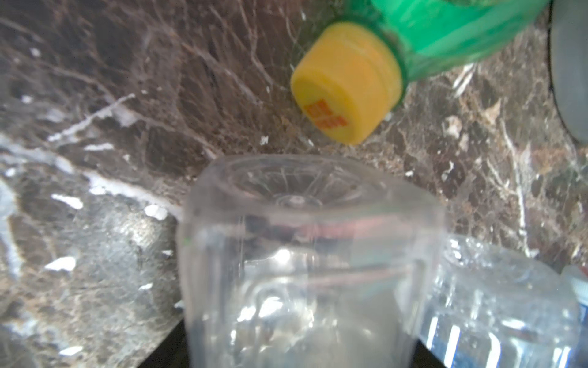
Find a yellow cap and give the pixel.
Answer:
(347,83)

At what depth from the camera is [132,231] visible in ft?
0.27

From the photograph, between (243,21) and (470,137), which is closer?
(243,21)

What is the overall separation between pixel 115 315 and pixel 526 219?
0.28 m

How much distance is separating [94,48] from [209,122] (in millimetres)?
41

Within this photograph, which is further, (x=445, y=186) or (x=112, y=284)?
(x=445, y=186)

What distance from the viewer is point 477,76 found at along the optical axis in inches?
4.94

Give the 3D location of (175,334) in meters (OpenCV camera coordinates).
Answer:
(-0.036, 0.047, 0.066)

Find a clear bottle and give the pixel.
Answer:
[302,254]

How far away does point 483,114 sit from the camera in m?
0.13

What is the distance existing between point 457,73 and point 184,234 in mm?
167

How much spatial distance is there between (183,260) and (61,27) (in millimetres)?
87

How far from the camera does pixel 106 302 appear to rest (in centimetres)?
8.4

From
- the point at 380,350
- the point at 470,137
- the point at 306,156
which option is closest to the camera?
the point at 380,350

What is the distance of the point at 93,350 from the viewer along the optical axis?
85mm

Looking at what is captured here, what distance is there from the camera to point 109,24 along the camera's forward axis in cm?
7.0

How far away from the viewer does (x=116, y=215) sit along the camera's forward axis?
3.14 inches

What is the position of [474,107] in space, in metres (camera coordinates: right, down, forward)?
(0.117, -0.041, 0.129)

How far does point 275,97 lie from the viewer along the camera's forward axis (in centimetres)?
9.1
